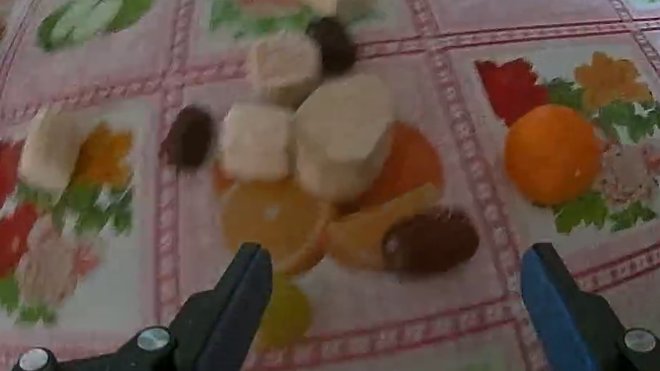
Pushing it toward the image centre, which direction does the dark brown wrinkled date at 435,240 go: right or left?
left
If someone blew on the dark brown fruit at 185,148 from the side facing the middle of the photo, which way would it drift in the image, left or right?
left
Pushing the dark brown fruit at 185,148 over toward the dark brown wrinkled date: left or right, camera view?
right
